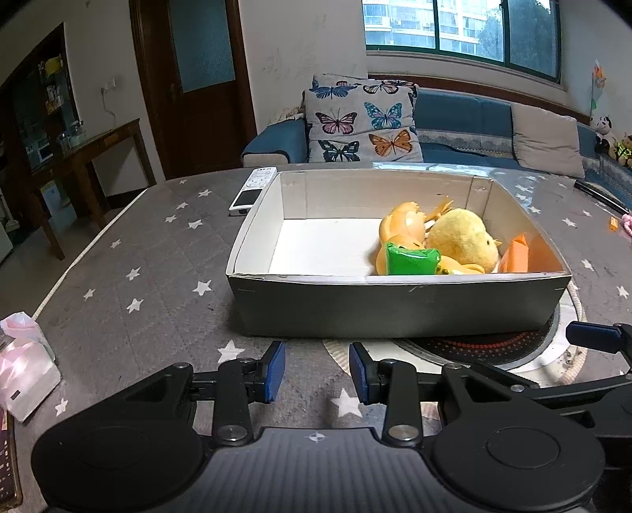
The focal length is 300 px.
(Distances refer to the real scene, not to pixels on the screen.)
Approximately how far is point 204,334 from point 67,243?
275.1cm

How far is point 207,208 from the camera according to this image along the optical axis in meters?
0.445

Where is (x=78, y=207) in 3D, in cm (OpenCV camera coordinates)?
(-250.1, -73.2, 224.7)

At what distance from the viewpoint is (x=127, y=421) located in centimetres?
5.6

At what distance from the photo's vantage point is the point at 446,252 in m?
0.271

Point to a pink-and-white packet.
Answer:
(23, 362)

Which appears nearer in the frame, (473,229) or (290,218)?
(473,229)

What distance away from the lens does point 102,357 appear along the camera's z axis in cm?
23.2

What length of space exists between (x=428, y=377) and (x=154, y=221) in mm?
484

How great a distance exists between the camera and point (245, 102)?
1.683 metres

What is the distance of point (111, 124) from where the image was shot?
1713 mm

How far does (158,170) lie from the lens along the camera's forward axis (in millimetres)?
2026

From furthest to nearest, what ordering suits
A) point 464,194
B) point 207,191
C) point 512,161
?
point 512,161
point 207,191
point 464,194

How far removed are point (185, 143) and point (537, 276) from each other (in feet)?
8.303

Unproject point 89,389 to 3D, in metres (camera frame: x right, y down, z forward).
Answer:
(-0.219, 0.107, 0.203)

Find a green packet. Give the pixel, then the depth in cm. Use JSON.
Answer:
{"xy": [410, 259], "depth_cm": 21.0}

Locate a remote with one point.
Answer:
[252,189]

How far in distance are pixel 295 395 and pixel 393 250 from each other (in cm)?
12.8

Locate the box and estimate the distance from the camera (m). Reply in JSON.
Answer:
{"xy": [395, 304], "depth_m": 0.198}

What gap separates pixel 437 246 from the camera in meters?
0.277

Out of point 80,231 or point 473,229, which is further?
point 80,231
